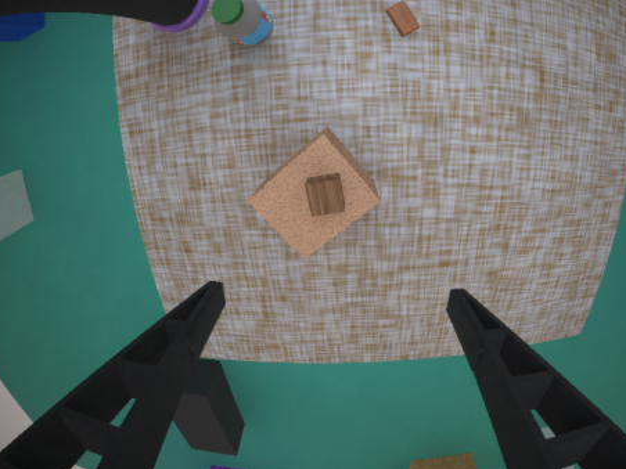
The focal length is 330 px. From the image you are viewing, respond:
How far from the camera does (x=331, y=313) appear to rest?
522 mm

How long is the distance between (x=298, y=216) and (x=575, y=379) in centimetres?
273.8

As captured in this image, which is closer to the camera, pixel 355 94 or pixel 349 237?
pixel 355 94

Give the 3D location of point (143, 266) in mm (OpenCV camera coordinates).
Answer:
(-919, 177, 1643)

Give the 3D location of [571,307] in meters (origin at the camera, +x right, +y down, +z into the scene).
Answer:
(0.487, 0.147, 0.489)

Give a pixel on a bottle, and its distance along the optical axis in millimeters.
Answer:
(241,18), 276 millimeters

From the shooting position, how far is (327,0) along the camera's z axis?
33.6cm

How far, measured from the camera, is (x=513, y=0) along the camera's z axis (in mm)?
302

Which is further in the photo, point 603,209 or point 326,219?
point 603,209

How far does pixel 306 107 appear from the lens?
0.395 m

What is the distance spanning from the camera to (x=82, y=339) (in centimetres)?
199.8

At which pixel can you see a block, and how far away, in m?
(324,194), 0.325 m

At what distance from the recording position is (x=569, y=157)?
1.247 ft

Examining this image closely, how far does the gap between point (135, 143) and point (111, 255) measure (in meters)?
1.508

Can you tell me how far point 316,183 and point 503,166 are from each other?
274 millimetres

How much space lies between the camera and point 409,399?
1.912 metres

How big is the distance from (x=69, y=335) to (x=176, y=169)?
8.032ft

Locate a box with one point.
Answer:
(291, 197)

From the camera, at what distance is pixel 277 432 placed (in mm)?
2175
